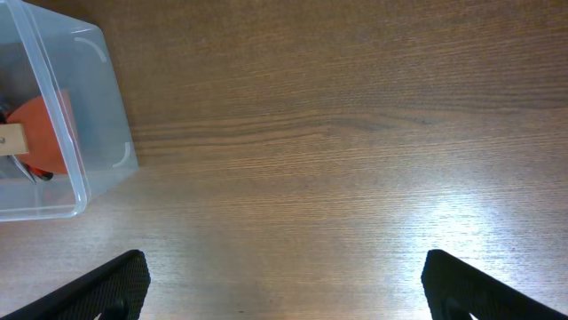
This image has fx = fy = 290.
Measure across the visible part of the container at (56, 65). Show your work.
True size ≈ 18.0 cm
Edges: (68, 17), (68, 216)
Apparent size = 216 − 17 = 199 px
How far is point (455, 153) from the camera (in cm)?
28.4
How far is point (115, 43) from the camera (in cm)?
30.8
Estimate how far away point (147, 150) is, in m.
0.338
